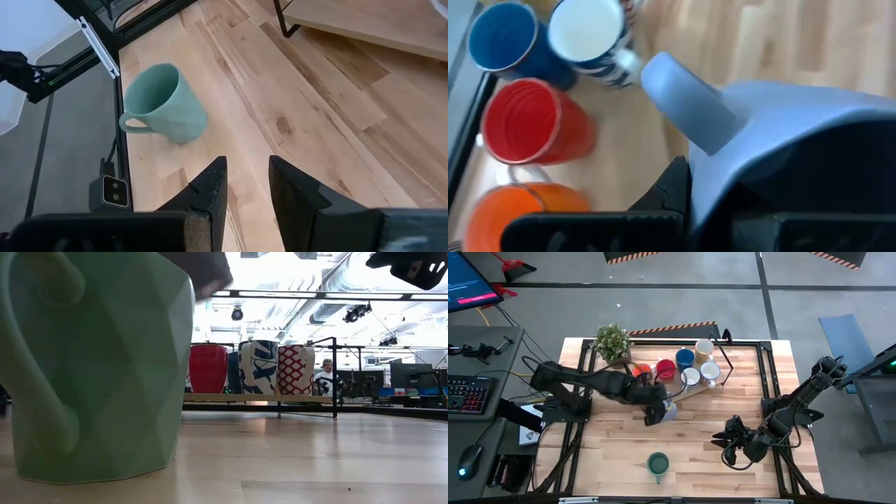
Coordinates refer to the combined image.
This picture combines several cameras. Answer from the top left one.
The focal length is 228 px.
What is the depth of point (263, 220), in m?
0.263
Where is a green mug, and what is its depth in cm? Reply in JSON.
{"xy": [168, 105], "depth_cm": 28.0}
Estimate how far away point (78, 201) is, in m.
1.647
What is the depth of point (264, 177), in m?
0.287
